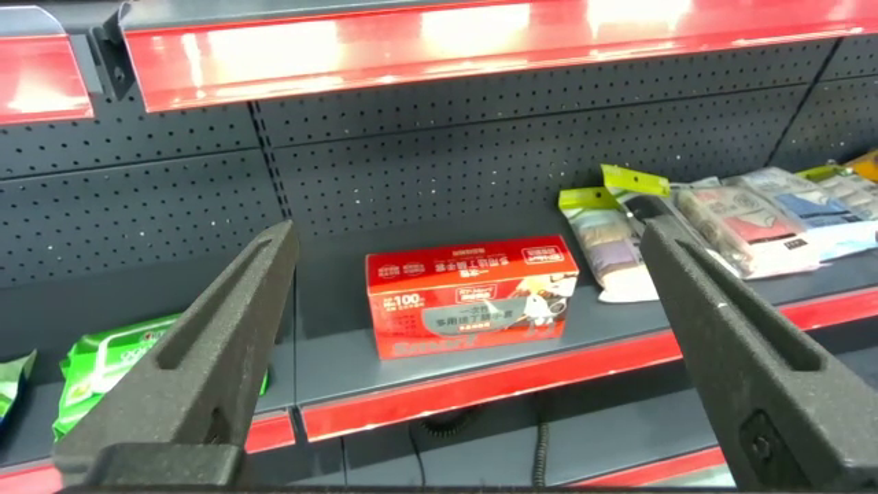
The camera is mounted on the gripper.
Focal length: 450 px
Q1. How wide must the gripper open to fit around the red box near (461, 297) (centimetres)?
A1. 13.0 cm

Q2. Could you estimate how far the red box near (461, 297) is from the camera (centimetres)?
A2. 50.8 cm

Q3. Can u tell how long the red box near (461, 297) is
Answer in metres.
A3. 0.234 m

